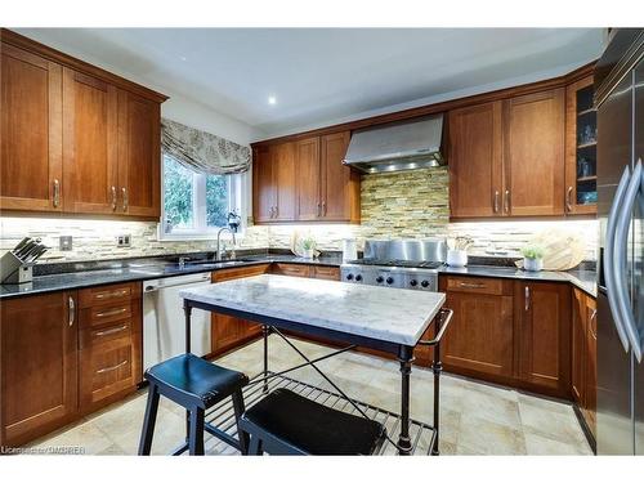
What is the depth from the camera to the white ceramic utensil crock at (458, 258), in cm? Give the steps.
Edges: (446, 258), (468, 258)
Actual size across the view ~ 21.3 cm
Size in pixels = 468 - 446 = 22 px
Focal length ~ 290 px
Depth = focal length * actual size / size in pixels = 290 * 21.3 / 22 = 280.8 cm
